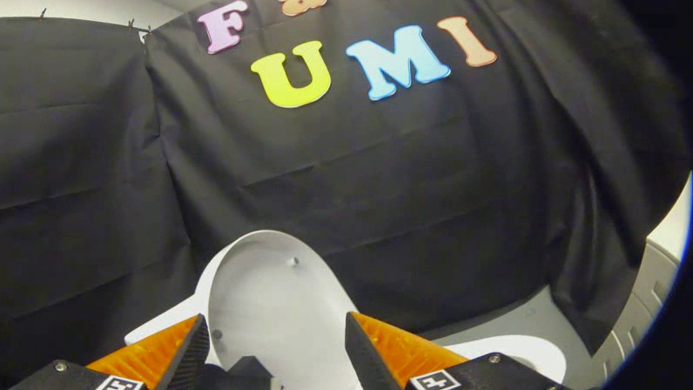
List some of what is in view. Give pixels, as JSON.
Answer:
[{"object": "white toilet lid", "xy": [276, 301]}, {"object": "pale ribbed panel", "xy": [650, 292]}]

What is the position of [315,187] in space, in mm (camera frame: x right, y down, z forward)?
(-114, -32, 1056)

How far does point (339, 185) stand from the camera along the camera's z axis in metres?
1.063

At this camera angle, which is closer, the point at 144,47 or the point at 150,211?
the point at 150,211

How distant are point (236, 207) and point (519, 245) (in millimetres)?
1210

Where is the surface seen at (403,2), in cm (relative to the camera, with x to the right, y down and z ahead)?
(35.0, -104.8, 105.7)

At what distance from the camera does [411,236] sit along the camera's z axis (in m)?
1.074

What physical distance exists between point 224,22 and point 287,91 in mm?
608

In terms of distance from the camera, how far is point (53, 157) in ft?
1.771

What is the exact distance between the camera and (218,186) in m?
1.015

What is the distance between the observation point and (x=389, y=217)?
1.071m

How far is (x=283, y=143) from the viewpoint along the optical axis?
1.054 meters

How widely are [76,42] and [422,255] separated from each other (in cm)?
184.1

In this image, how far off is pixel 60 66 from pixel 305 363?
54.12 inches

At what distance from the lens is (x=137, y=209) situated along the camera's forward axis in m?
0.820

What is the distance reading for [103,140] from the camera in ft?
2.438

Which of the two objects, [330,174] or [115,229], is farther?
[330,174]

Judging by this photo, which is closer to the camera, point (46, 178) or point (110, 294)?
point (46, 178)
